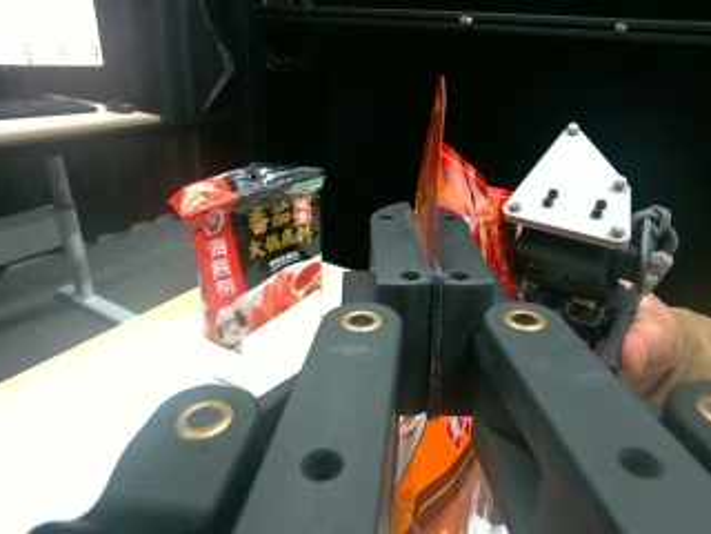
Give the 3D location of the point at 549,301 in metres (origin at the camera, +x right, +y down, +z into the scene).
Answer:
(0.099, 0.018, 0.241)

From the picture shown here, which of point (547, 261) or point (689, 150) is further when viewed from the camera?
point (689, 150)

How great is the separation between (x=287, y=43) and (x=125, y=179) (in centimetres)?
147.3

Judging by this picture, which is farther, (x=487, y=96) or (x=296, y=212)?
(x=487, y=96)

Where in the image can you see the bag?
(456, 185)

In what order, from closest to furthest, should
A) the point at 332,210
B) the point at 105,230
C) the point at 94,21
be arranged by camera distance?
the point at 332,210 < the point at 94,21 < the point at 105,230

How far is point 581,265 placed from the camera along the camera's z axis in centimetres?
21.7

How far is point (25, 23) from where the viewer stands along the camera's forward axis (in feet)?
5.057

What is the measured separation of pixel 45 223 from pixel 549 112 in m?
1.693

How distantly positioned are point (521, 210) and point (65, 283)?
88.61 inches

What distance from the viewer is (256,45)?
1376 mm

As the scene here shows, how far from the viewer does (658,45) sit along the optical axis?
834 millimetres

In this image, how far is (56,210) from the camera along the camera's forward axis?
5.699 feet

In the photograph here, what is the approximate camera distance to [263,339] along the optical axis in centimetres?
49.5

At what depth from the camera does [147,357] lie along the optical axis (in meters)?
0.535

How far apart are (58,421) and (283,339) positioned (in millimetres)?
213

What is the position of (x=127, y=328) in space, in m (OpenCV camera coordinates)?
(-0.272, 0.073, 0.591)

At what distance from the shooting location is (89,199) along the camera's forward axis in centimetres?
235.4
